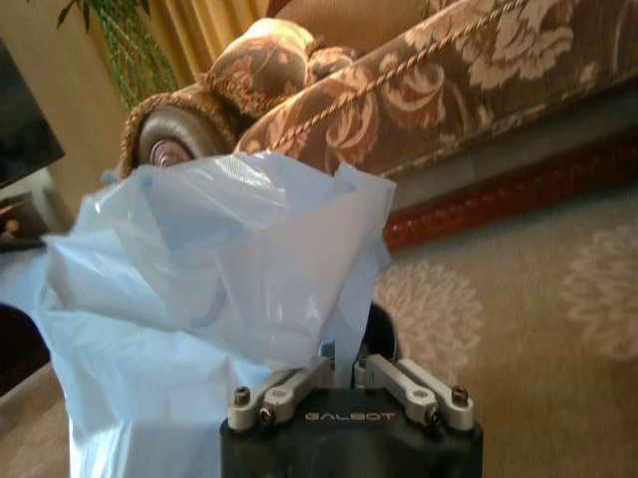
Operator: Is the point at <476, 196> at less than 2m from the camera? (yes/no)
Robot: Yes
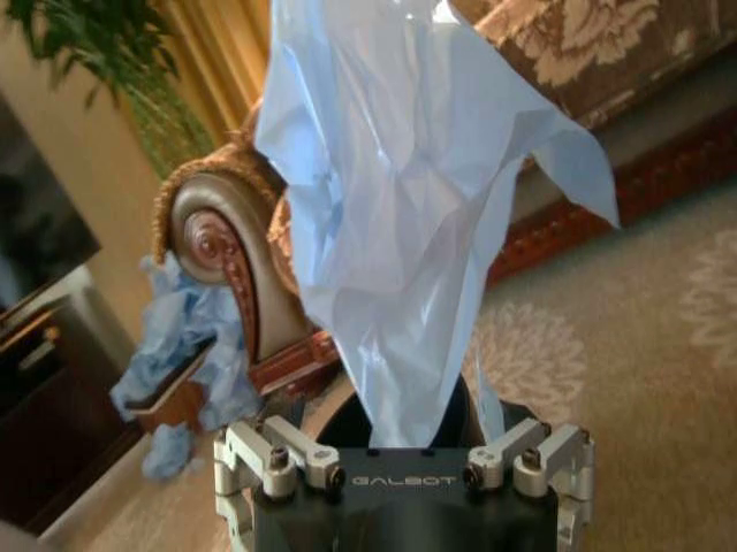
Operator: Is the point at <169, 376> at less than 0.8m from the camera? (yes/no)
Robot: No
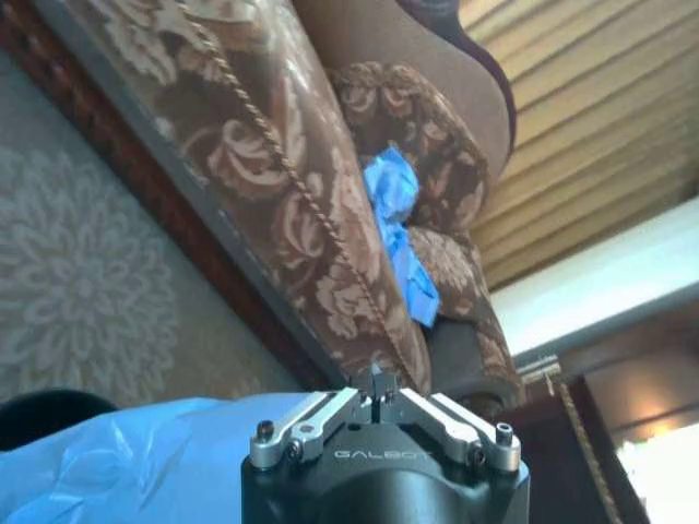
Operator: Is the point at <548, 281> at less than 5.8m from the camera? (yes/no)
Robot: Yes
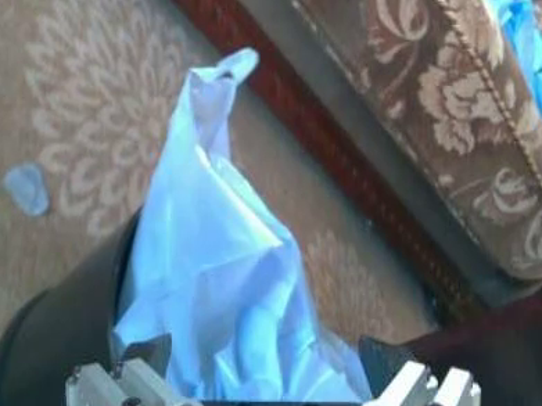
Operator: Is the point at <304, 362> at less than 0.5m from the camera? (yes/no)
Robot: Yes
